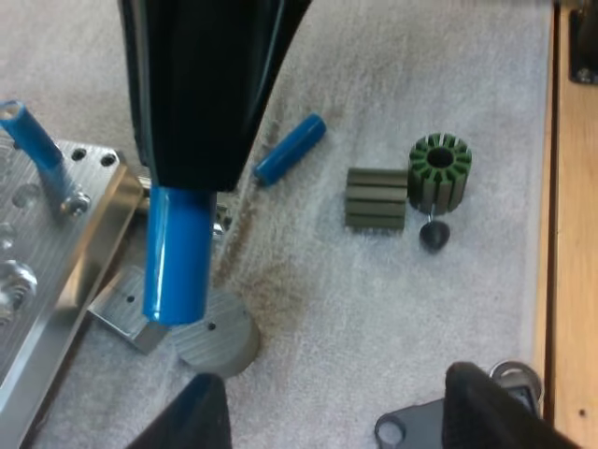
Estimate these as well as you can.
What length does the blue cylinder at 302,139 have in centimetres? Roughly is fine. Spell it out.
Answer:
Seven centimetres
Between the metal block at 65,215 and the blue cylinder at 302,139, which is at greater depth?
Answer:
The blue cylinder
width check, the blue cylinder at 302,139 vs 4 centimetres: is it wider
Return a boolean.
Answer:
False
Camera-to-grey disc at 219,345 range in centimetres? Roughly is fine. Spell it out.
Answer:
Thirty-four centimetres
